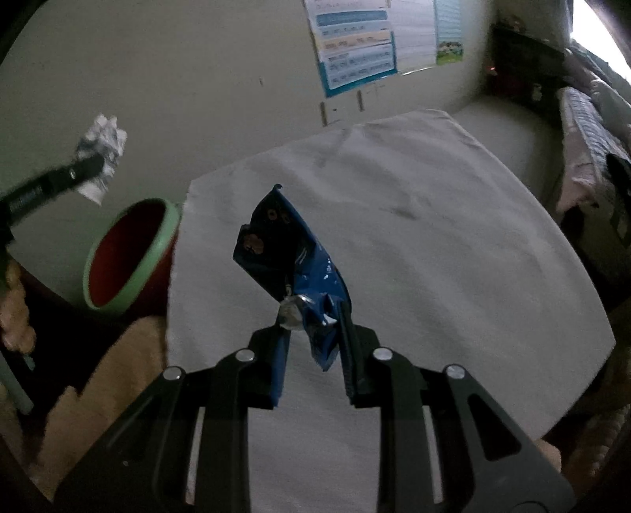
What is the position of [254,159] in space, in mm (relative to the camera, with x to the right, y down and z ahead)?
(-106, -160, 410)

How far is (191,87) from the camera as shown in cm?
41.6

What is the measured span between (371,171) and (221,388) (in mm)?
332

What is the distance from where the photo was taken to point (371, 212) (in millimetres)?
290

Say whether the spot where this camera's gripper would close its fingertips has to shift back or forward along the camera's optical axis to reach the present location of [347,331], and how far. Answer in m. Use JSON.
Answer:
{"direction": "back", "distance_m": 0.041}

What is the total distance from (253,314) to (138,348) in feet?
0.528

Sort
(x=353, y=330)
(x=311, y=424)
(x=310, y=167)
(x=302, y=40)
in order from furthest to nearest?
(x=302, y=40)
(x=310, y=167)
(x=311, y=424)
(x=353, y=330)

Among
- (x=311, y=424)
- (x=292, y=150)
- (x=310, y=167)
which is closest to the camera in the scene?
(x=311, y=424)

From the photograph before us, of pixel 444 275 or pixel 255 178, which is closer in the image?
pixel 444 275

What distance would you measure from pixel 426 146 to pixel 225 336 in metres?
0.400

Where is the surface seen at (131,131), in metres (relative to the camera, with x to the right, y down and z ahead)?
(-0.408, -0.263, 0.382)

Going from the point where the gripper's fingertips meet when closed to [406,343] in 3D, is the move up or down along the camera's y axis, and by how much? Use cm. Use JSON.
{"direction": "down", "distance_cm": 4.9}

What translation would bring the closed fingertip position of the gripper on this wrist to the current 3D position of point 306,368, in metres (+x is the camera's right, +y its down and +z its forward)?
(-0.008, 0.072, 0.071)

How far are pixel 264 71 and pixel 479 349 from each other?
70.1cm

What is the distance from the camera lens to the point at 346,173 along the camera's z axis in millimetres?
339

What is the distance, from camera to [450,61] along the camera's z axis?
2.961 feet

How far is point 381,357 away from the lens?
0.236 ft

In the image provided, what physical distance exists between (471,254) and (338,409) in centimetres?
20.9

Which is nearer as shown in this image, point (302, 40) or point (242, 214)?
point (242, 214)

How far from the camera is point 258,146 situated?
2.088ft

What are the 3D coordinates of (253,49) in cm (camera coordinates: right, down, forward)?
(-15.0, -49.4, 43.9)

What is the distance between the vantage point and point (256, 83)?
0.510m

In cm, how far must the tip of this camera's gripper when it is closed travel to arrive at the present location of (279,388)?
6.2

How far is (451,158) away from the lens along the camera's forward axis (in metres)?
0.322

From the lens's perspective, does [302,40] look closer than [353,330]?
No

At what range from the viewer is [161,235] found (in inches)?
11.59

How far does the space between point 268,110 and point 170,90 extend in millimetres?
278
